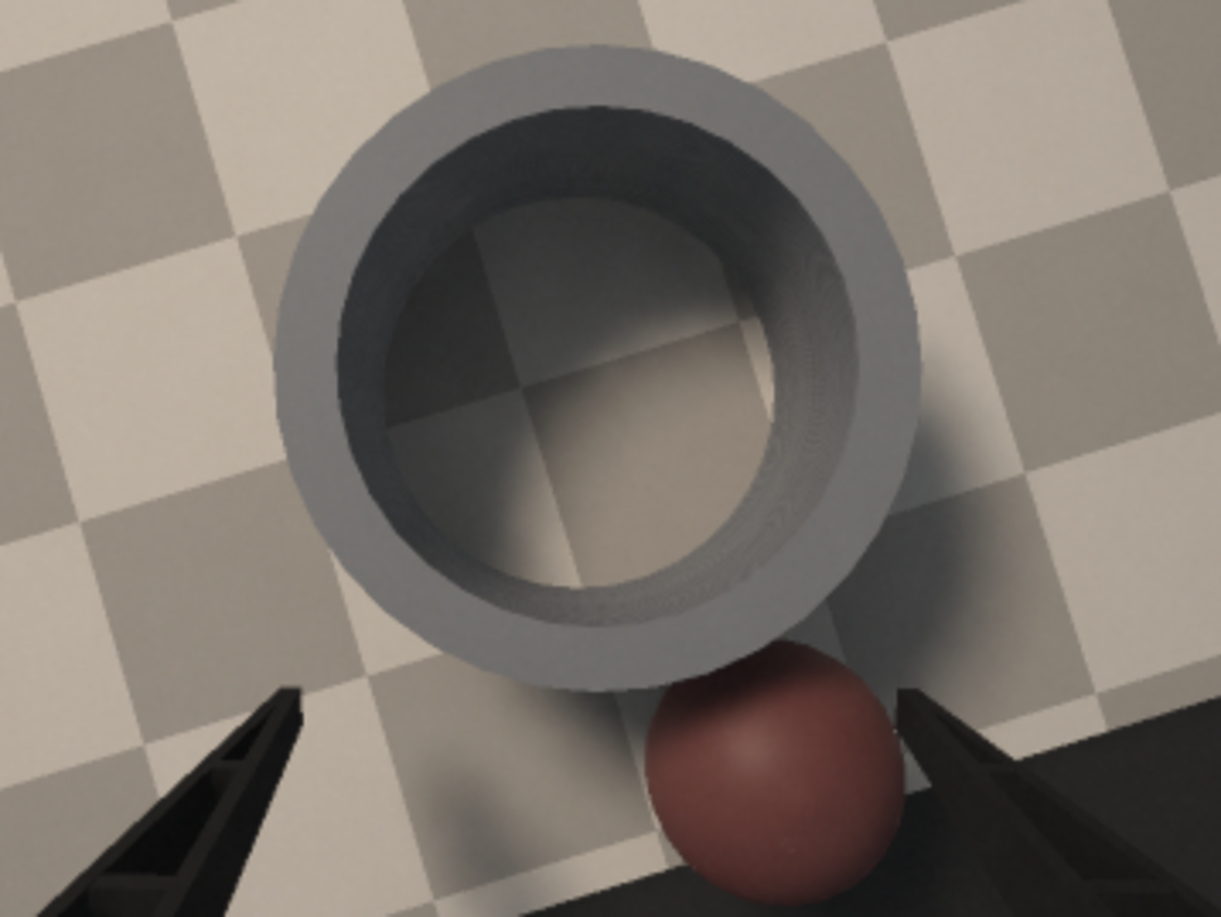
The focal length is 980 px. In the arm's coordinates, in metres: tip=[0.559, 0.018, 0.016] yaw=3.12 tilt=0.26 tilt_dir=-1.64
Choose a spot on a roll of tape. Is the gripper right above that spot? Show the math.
Roll of tape: pixel (697, 182)
Going straight down, the gripper lands at: (583, 661)
Offset right in the image ≈ 0.017 m
Offset up in the image ≈ 0.085 m
Image right, in the arm's axes = (cos(yaw), sin(yaw)) = (cos(3.12), sin(3.12)) = (-1.000, 0.022)
Image up, in the arm's axes = (-sin(yaw), cos(yaw)) = (-0.022, -1.000)
Move = offset right × image right + offset up × image up = 0.017 × (-1.000, 0.022) + 0.085 × (-0.022, -1.000) = (-0.019, -0.085) m
Target = tip + move = (0.559, 0.018) + (-0.019, -0.085) = (0.540, -0.067) m
Length of the move = √((-0.019)² + (-0.085)²) = 0.087 m
Lined up (within 0.02 m)? 0.087 ≥ 0.02, so no
